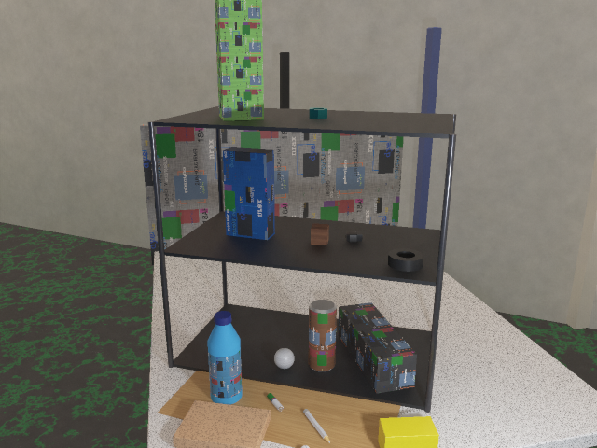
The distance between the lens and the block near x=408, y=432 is 81.6 centimeters.
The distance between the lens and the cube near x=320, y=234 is 102.2 centimeters.
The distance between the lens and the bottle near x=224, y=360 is 92.1 centimeters.
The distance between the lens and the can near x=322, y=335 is 100.9 centimeters.
